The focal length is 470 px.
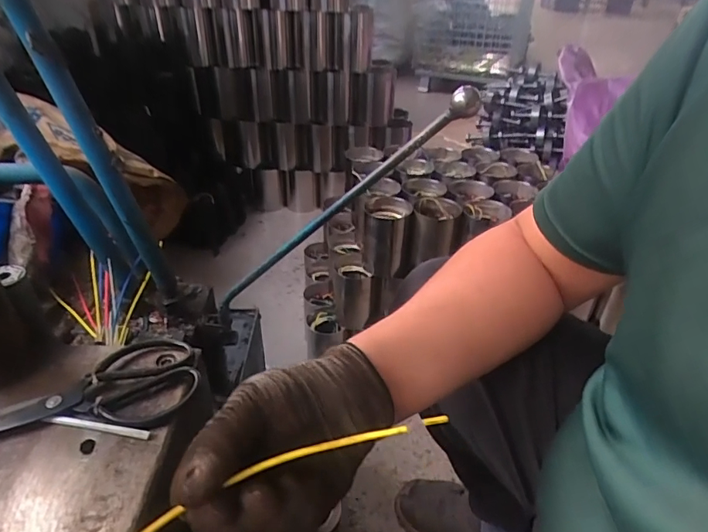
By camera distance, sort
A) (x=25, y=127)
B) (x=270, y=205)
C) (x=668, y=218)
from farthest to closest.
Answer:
(x=270, y=205) > (x=25, y=127) > (x=668, y=218)

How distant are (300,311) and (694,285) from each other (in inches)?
42.85

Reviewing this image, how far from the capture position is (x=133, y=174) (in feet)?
3.259

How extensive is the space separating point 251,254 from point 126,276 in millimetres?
962

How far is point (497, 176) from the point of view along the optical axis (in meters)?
1.039

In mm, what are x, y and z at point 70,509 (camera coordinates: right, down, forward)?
(-210, 181, 351)

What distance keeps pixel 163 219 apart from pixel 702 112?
3.844 ft

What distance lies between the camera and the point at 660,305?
0.882 feet

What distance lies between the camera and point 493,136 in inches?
65.42

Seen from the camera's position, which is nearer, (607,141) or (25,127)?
(607,141)

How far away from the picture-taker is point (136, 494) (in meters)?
0.360

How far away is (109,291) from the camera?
2.005ft

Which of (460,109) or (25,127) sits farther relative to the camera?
(25,127)

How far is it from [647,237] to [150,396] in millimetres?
420

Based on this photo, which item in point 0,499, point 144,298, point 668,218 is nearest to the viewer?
point 668,218

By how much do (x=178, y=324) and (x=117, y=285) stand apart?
93 mm

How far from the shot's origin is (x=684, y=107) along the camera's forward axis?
0.255 meters

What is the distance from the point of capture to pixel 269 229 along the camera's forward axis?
5.538 ft

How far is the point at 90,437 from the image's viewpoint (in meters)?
0.403

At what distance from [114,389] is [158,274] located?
215 millimetres

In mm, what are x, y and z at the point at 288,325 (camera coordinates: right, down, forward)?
(-165, 150, 1199)

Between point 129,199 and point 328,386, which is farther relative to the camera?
point 129,199

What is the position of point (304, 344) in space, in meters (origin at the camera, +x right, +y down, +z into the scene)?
(-0.123, 0.193, 1.166)
